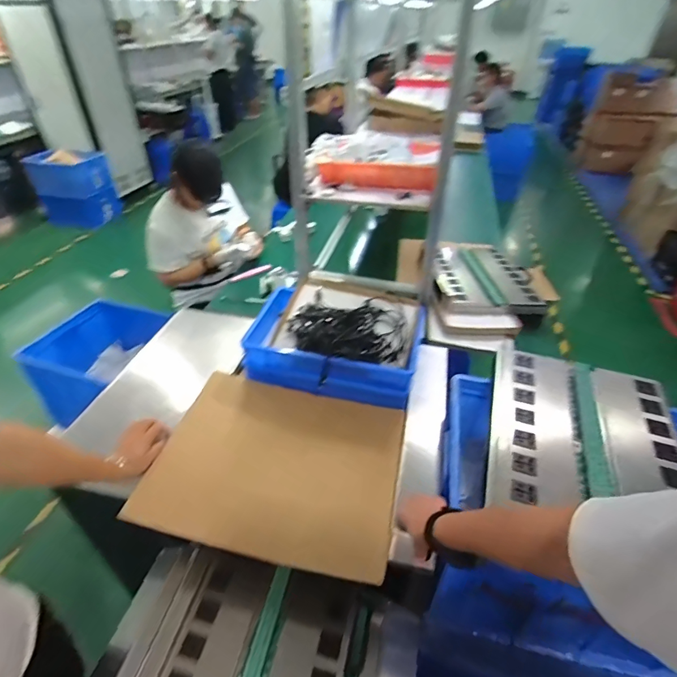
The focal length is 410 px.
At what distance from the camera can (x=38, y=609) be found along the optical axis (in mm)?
727

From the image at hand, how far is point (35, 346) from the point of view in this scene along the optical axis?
4.800 feet

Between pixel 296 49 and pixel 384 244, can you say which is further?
pixel 384 244

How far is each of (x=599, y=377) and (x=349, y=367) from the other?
1.835ft

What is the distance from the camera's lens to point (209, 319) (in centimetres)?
133.9

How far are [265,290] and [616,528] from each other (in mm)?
1359

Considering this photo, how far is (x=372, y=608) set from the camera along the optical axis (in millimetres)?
827

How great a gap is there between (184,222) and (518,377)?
1.346 metres

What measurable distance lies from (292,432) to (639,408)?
740 millimetres

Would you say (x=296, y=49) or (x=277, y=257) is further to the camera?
(x=277, y=257)

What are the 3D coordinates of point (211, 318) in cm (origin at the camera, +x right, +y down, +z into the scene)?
(-41.0, -6.5, 133.4)

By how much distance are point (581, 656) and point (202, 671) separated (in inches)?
29.34

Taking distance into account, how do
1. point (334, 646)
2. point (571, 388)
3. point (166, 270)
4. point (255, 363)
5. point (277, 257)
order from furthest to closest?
point (277, 257)
point (166, 270)
point (255, 363)
point (571, 388)
point (334, 646)

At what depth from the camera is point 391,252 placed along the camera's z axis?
2214 mm

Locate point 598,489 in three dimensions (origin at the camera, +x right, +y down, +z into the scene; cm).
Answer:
(44.9, 26.2, 71.4)

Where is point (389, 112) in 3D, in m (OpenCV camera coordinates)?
(0.233, -1.027, 1.881)

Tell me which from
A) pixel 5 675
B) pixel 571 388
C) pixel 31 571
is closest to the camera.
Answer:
pixel 5 675

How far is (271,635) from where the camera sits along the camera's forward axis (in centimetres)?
78.0

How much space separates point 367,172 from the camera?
1330 millimetres

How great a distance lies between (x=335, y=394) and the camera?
1.047m

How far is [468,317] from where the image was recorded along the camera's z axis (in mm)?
1348

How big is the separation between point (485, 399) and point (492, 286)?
60.6 cm

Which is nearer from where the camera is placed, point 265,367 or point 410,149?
point 265,367
